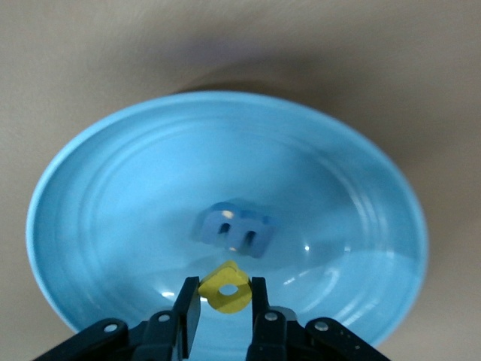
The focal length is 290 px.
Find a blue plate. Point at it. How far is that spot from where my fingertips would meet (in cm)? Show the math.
Where the fingertips would meet: pixel (224, 294), depth: about 16.4 cm
Blue plate: pixel (98, 195), depth: about 13.7 cm
Ahead = object depth - fingertip depth = 13.7 - 16.4 = -2.7 cm
Right of the fingertips: about -5.8 cm
Down from the fingertips: about -5.7 cm
Distance = sqrt(ahead^2 + right^2 + down^2) = sqrt((-2.7)^2 + (-5.8)^2 + (-5.7)^2) = 8.6 cm
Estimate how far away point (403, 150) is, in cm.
13.8
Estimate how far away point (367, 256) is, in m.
0.153
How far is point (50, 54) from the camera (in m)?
0.121
